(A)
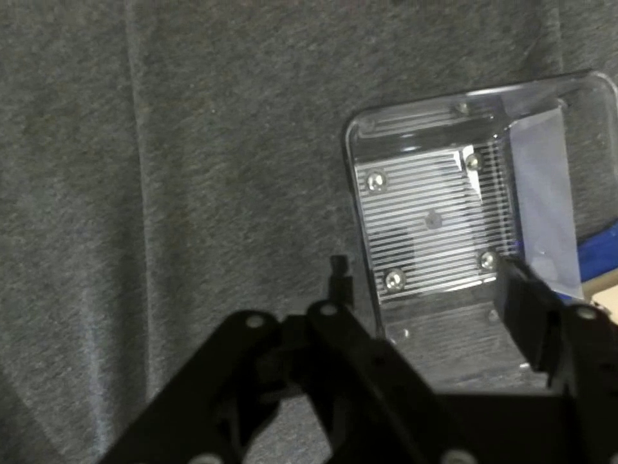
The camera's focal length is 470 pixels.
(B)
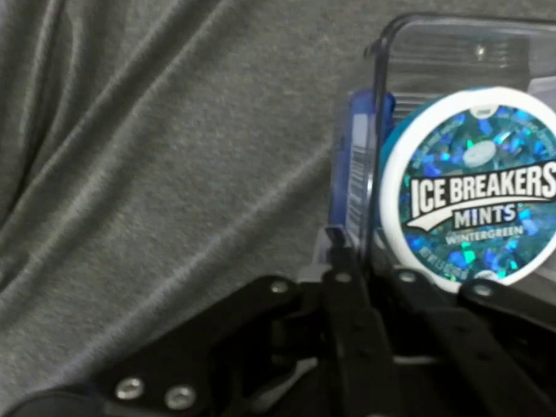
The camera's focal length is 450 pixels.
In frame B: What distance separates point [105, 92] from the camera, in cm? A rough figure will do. 28cm
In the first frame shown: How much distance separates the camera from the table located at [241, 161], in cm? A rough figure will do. 24cm
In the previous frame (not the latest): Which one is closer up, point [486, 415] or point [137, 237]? point [486, 415]
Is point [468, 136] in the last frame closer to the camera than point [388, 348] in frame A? nope
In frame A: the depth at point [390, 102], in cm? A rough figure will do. 24cm
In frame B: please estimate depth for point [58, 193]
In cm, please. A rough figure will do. 28cm
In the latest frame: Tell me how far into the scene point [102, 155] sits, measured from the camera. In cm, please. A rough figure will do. 28cm
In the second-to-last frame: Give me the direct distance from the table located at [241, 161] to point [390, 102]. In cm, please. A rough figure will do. 8cm
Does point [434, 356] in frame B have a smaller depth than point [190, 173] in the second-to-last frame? yep
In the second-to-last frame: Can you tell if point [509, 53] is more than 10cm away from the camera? yep
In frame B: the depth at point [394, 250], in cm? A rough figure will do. 17cm
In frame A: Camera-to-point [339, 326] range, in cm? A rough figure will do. 12cm
